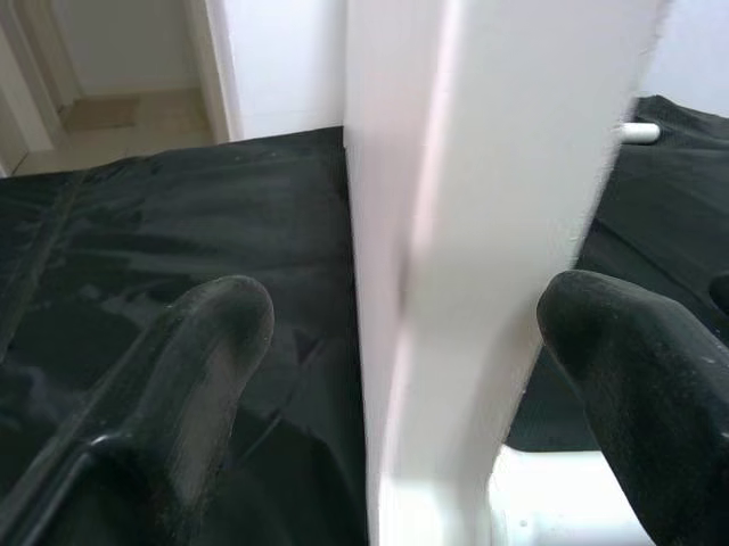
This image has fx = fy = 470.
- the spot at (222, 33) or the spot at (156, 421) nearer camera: spot at (156, 421)
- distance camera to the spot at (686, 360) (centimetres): 6.2
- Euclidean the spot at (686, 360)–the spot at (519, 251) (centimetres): 4.2
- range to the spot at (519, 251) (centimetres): 10.0
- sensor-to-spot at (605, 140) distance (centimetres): 8.8
